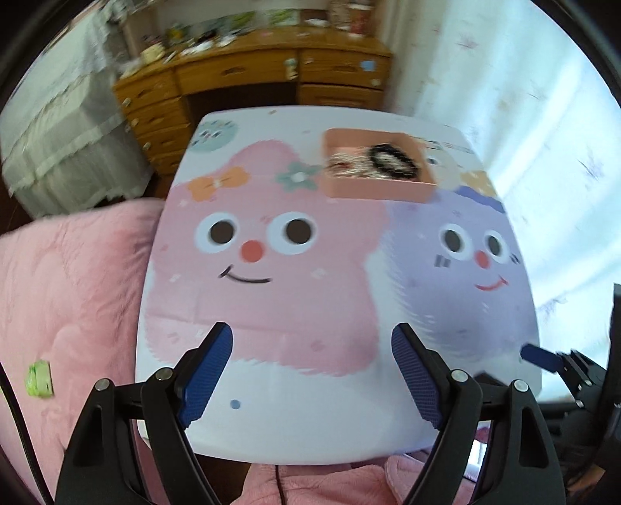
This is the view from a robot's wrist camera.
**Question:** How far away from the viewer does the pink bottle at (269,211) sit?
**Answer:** I don't see the pink bottle anywhere in the frame.

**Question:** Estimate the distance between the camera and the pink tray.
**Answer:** The distance between the camera and the pink tray comes out to 330 mm.

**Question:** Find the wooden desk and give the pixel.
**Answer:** (248,70)

